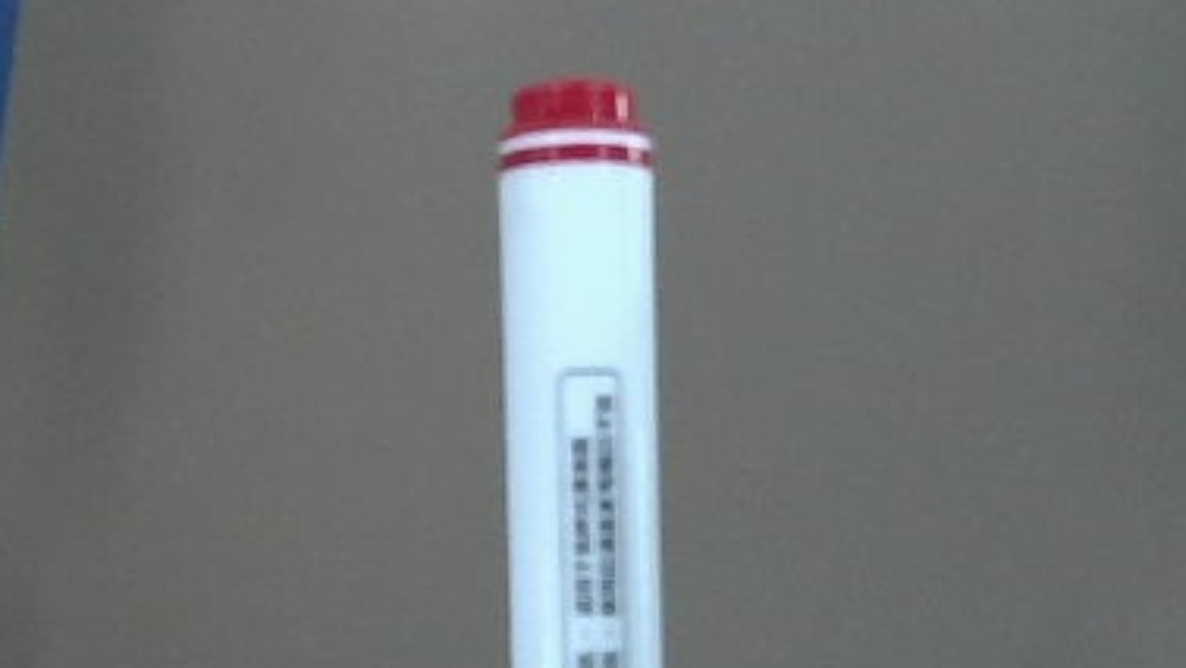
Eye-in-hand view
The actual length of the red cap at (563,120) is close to 12 millimetres.
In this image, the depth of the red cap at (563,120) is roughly 134 millimetres.
